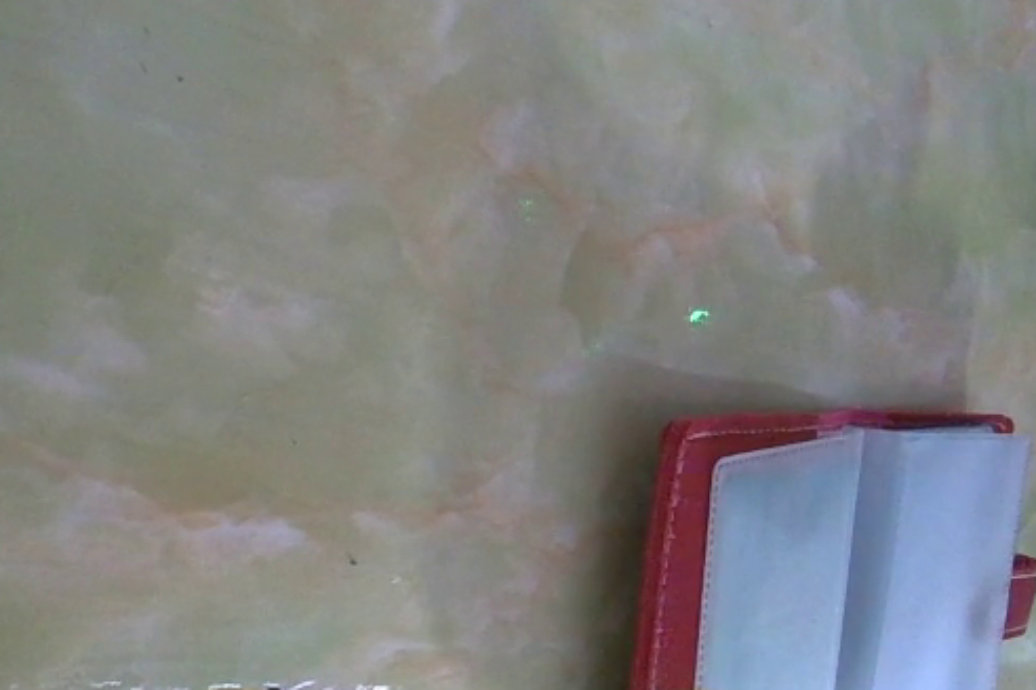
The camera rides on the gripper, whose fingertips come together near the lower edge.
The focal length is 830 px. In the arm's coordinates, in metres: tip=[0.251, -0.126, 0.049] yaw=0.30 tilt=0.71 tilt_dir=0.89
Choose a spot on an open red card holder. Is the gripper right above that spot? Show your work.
Open red card holder: pixel (679, 552)
Where the gripper would land: (317, 585)
Error right in the image ≈ 0.064 m
Error up in the image ≈ -0.002 m
Image right, in the arm's axes = (cos(yaw), sin(yaw)) = (cos(0.30), sin(0.30)) = (0.955, 0.296)
Image up, in the arm's axes = (-sin(yaw), cos(yaw)) = (-0.296, 0.955)
Move = error right × image right + error up × image up = 0.064 × (0.955, 0.296) + (-0.002) × (-0.296, 0.955) = (0.062, 0.017) m
New position = tip + move = (0.251, -0.126) + (0.062, 0.017) = (0.313, -0.109) m
Length of the move = √(0.062² + 0.017²) = 0.064 m
Lined up (within 0.02 m)? 0.064 ≥ 0.02, so no
